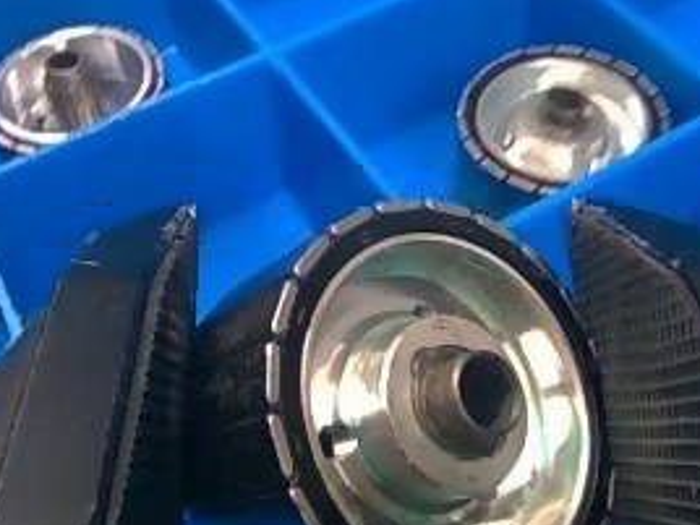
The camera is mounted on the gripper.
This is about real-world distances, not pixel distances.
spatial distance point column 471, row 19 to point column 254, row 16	5.2 centimeters
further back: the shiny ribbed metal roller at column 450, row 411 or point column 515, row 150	point column 515, row 150
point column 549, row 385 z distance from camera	9.0 centimeters
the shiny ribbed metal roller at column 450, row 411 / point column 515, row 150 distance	10.4 centimeters
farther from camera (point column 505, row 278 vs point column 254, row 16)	point column 254, row 16
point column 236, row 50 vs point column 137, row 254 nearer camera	point column 137, row 254
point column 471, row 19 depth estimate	19.0 centimeters
